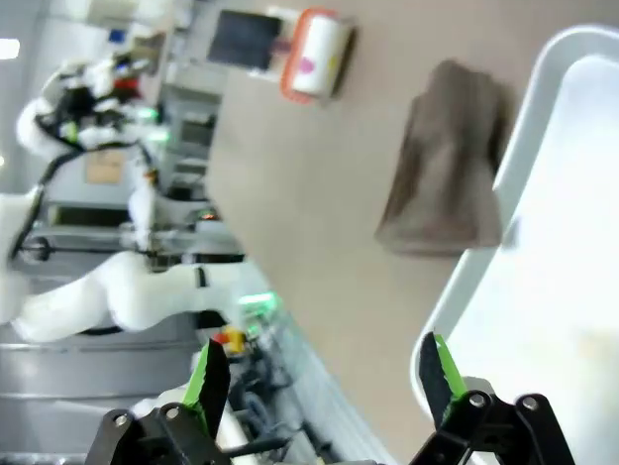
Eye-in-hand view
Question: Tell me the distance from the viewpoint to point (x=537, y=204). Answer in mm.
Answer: 231

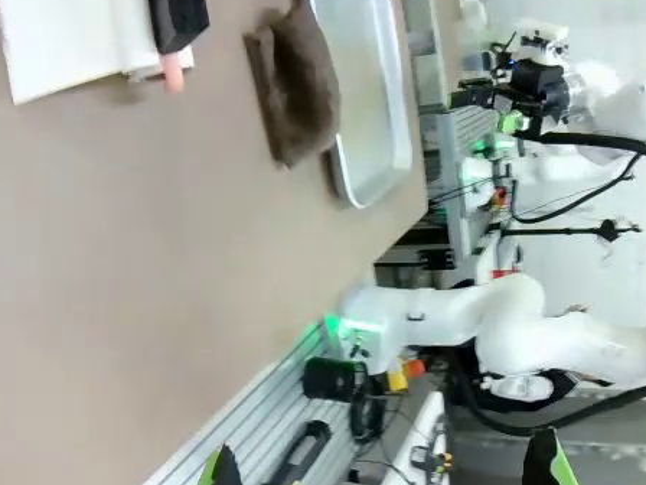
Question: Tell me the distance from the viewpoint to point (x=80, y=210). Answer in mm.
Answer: 379

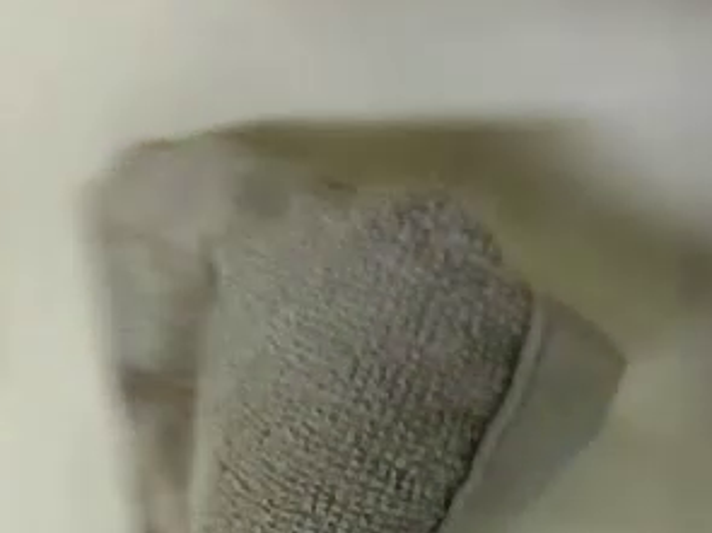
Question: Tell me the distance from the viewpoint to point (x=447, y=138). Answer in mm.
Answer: 192

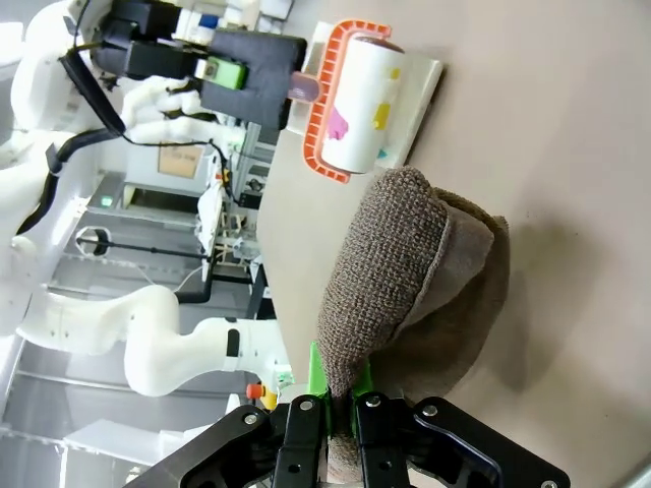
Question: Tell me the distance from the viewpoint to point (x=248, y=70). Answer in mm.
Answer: 245

